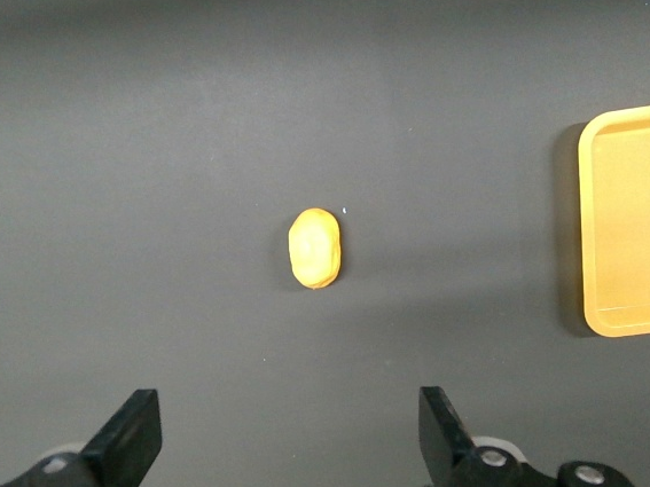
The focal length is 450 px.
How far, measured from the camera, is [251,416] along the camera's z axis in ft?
1.929

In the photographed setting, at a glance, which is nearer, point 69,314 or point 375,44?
point 375,44

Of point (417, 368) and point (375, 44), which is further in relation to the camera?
point (417, 368)

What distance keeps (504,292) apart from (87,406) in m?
0.570

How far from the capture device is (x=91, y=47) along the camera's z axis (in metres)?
0.517

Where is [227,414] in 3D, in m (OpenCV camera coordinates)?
(-0.131, 0.229, 0.588)

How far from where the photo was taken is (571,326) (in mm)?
558

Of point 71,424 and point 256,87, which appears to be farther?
point 71,424

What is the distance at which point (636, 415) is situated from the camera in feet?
1.887

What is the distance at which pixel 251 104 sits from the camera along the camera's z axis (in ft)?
1.718

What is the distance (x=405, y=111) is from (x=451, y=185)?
4.03 inches

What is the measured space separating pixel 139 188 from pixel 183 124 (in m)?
0.097

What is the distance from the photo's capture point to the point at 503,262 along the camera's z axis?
54.7 cm

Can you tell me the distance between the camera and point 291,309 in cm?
56.4

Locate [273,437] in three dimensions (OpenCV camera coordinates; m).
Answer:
(-0.070, 0.261, 0.592)

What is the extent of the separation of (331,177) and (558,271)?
0.990 feet

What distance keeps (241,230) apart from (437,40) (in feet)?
1.046

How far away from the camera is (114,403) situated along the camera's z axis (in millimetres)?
590

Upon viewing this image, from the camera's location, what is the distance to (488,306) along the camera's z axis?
0.556 metres

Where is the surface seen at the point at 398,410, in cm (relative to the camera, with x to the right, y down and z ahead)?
(9.6, 22.0, 58.1)

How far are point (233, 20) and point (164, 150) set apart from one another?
171 mm
